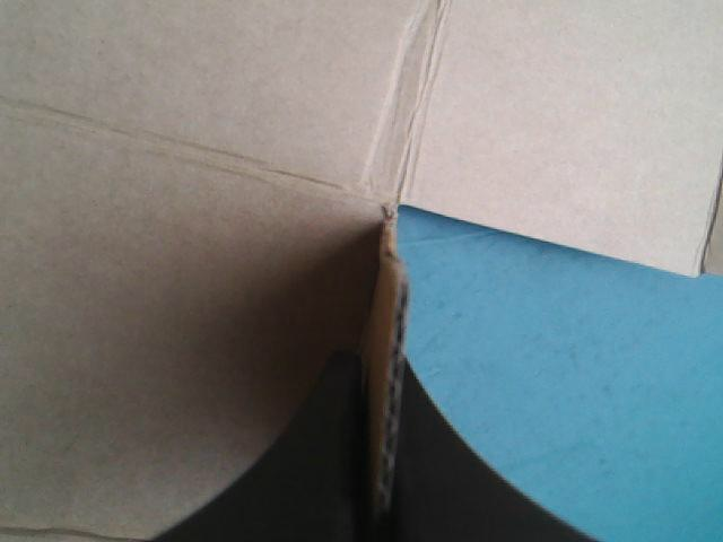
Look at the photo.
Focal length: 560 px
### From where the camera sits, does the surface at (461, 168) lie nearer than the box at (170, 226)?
no

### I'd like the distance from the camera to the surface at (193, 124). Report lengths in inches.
approximately 5.9 in

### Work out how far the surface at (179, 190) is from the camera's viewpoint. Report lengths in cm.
approximately 15.0 cm

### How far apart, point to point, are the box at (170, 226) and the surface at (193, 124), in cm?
approximately 2.8 cm

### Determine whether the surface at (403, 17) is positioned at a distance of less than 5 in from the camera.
no

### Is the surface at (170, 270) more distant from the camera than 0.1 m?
yes

